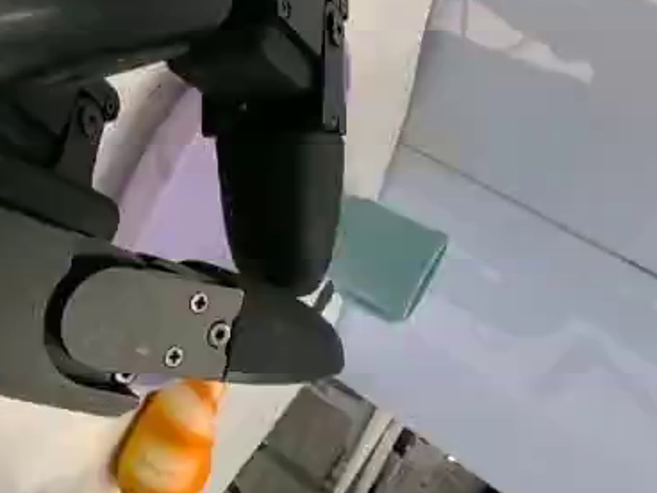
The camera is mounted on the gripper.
Guess how far the surface at (548, 376) is from the lens. Give it in centimetres. Number only. Answer: 71.7
What is the distance between the camera and the surface at (40, 427) (centimetres)? Number only. Answer: 31.2
What depth would a depth sensor at the camera report for the surface at (161, 468) (centimetres)? Number only. Answer: 40.9
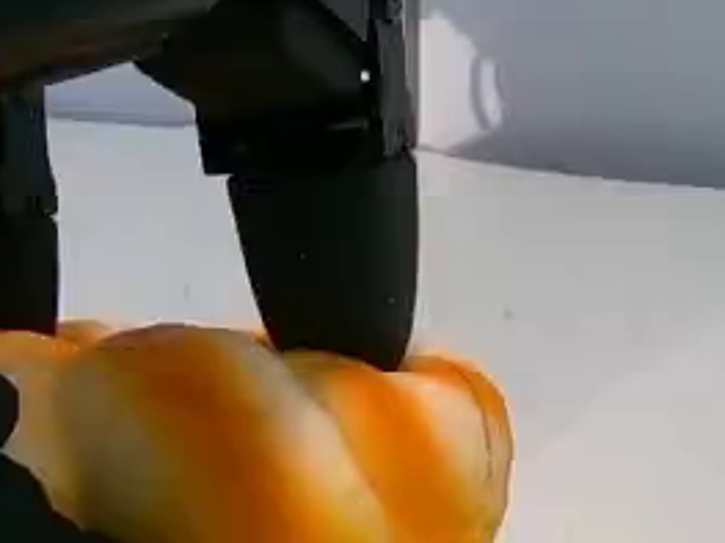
Guess how far the surface at (563, 285) is from the lens. Give it in centimetres. Number only. Answer: 31.4
What is the distance between the camera and the surface at (549, 53) (centimetres)? Number only. Answer: 40.7
What depth would a depth sensor at the camera report for the surface at (674, 277) (centimetres)? Number only. Answer: 32.2
